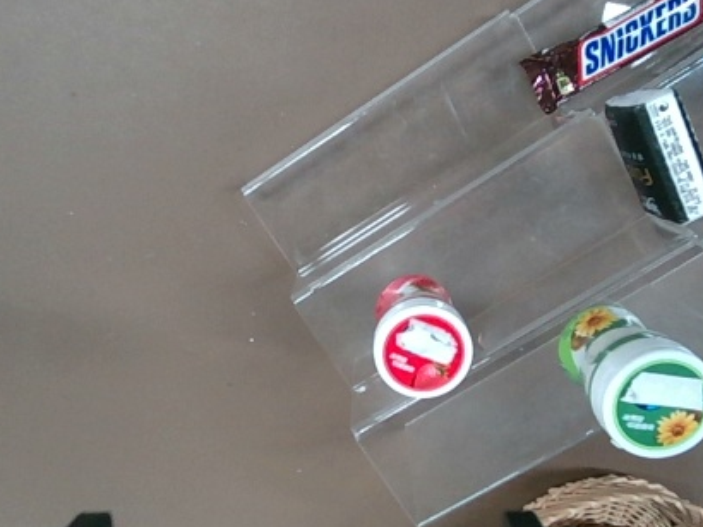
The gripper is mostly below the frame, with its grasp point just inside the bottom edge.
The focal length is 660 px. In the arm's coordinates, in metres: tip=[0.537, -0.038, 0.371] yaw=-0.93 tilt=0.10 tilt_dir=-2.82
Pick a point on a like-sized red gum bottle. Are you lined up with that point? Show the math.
Like-sized red gum bottle: pixel (422, 340)
Going straight down, the gripper lands at: (354, 267)
Error right in the picture ≈ 0.040 m
Error up in the picture ≈ -0.021 m
Picture right, in the arm's axes = (cos(yaw), sin(yaw)) = (cos(-0.93), sin(-0.93)) = (0.598, -0.802)
Picture up, in the arm's axes = (-sin(yaw), cos(yaw)) = (0.802, 0.598)
Move = error right × picture right + error up × picture up = 0.040 × (0.598, -0.802) + (-0.021) × (0.802, 0.598) = (0.007, -0.045) m
New position = tip + move = (0.537, -0.038) + (0.007, -0.045) = (0.544, -0.083) m
Length of the move = √(0.007² + (-0.045)²) = 0.046 m
Lined up (within 0.02 m)? 0.046 ≥ 0.02, so no
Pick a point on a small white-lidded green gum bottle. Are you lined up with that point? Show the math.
Small white-lidded green gum bottle: pixel (648, 388)
Going straight down, the gripper lands at: (354, 267)
Error right in the picture ≈ 0.138 m
Error up in the picture ≈ -0.026 m
Picture right, in the arm's axes = (cos(yaw), sin(yaw)) = (cos(-0.93), sin(-0.93)) = (0.598, -0.802)
Picture up, in the arm's axes = (-sin(yaw), cos(yaw)) = (0.802, 0.598)
Move = error right × picture right + error up × picture up = 0.138 × (0.598, -0.802) + (-0.026) × (0.802, 0.598) = (0.062, -0.126) m
New position = tip + move = (0.537, -0.038) + (0.062, -0.126) = (0.599, -0.164) m
Length of the move = √(0.062² + (-0.126)²) = 0.140 m
Lined up (within 0.02 m)? 0.140 ≥ 0.02, so no
